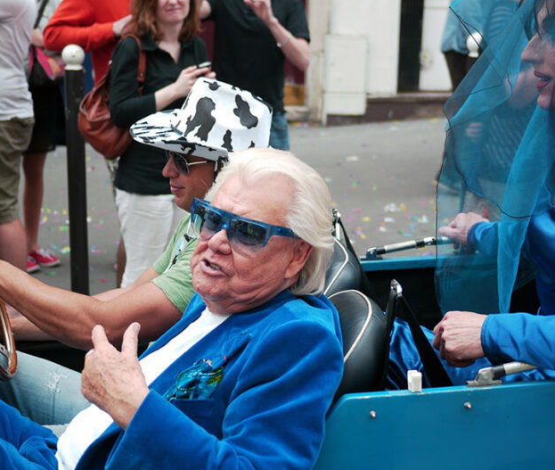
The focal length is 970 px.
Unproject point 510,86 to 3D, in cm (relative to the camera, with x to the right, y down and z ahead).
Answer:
(56, -36, 235)

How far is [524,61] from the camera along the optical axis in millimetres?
2289

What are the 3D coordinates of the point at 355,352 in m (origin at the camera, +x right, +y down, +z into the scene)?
(0.17, 0.25, 2.07)

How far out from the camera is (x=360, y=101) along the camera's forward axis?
33.9ft

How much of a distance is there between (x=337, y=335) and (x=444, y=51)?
5.91 metres

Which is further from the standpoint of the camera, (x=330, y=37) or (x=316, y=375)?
(x=330, y=37)

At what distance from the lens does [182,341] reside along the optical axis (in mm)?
2172

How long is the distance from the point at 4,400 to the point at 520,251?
1.52 metres

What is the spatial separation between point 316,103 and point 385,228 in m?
3.86

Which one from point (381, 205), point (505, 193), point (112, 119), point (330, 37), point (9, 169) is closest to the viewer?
point (505, 193)

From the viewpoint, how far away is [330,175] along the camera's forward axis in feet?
27.3

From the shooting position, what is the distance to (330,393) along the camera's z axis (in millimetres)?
1893

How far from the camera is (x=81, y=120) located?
14.5ft

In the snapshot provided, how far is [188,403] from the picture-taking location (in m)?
1.98

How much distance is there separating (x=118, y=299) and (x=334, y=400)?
0.81 metres

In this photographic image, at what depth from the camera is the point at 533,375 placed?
90.8 inches

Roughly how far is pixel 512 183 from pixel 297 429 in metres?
0.89

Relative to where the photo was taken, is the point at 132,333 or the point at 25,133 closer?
the point at 132,333

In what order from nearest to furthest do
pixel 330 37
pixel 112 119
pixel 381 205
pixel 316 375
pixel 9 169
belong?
pixel 316 375 → pixel 112 119 → pixel 9 169 → pixel 381 205 → pixel 330 37

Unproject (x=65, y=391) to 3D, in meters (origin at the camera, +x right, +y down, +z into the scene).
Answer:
(-0.61, 0.45, 2.80)

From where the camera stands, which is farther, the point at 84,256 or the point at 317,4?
the point at 317,4

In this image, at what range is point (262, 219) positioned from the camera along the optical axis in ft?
6.75

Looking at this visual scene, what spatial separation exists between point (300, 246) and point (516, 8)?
2.67 ft
